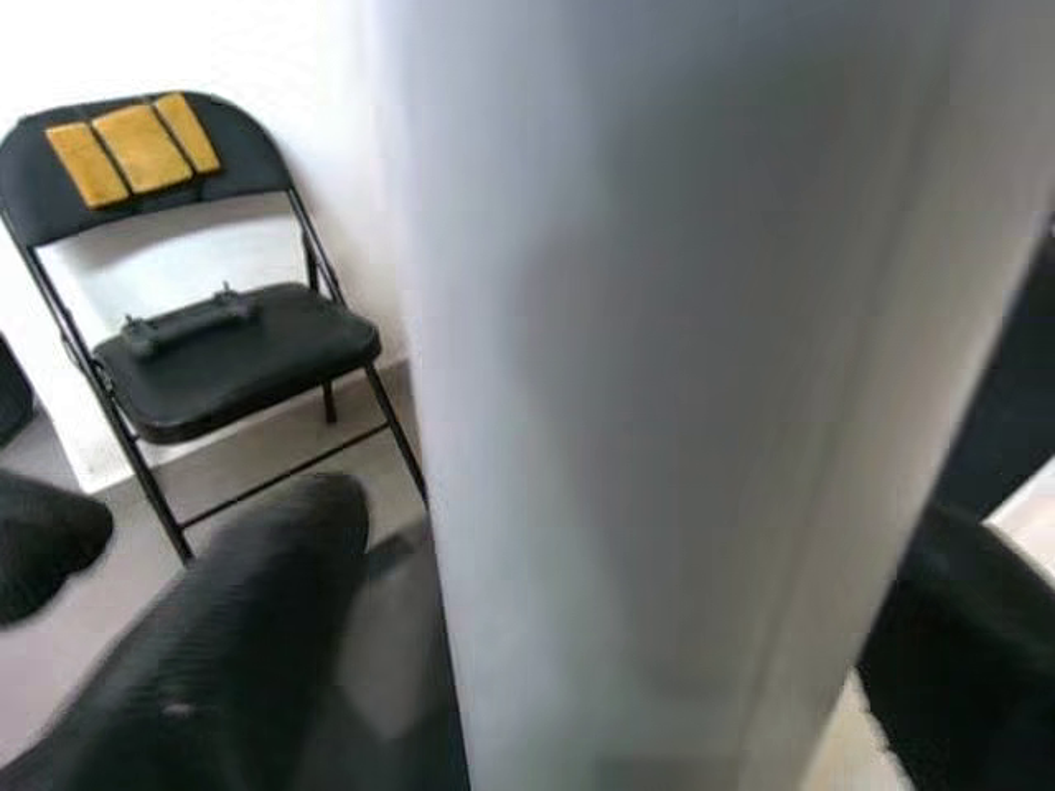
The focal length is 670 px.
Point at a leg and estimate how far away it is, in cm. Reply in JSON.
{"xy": [660, 412], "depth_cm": 4.7}
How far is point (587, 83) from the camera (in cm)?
3.8
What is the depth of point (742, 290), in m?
0.043
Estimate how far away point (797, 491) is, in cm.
5.0
